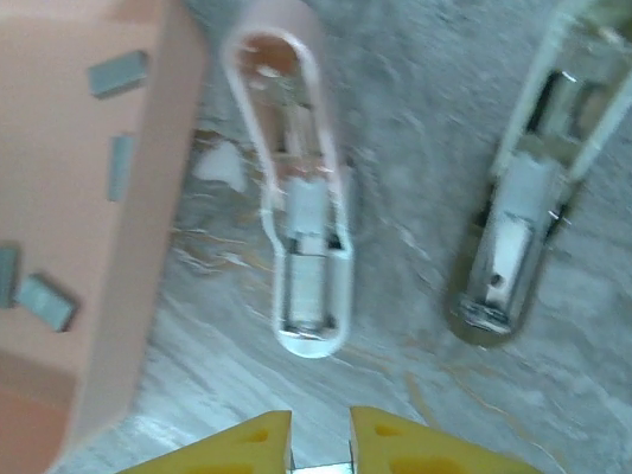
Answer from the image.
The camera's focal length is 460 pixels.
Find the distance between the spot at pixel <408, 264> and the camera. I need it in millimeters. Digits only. 164
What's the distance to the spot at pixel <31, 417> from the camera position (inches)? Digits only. 7.1
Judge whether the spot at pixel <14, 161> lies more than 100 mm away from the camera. yes
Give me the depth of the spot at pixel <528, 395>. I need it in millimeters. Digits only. 151
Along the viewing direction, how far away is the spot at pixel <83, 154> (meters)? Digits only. 0.198
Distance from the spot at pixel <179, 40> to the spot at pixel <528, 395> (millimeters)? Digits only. 167
